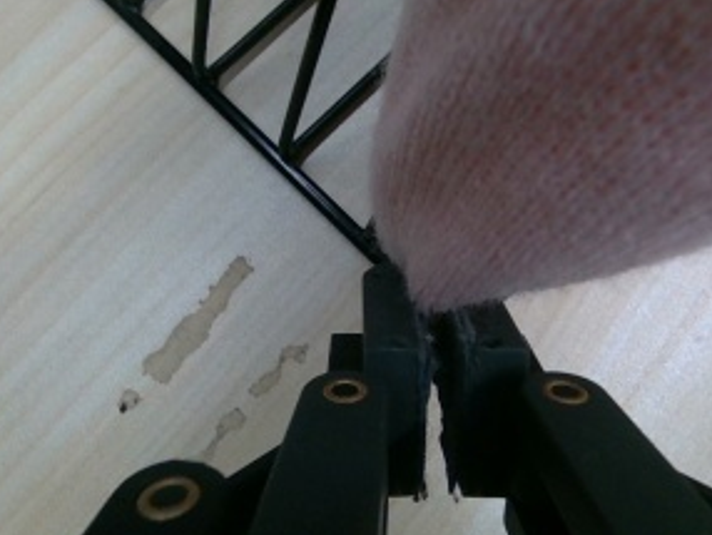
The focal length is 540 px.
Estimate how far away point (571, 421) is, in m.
0.07
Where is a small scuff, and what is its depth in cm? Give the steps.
Location: (187, 337)
Edges: (151, 376), (251, 265)
Size in the image = √((251 - 151)² + (376 - 265)²) = 149 px
Actual size ≈ 3.9 cm
Depth = focal length · actual size / size in the image = 540 · 3.9 / 149 = 14.1 cm
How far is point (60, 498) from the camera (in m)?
0.14
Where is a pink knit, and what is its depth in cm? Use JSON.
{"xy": [636, 115], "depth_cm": 4.8}
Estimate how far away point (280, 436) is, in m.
0.14
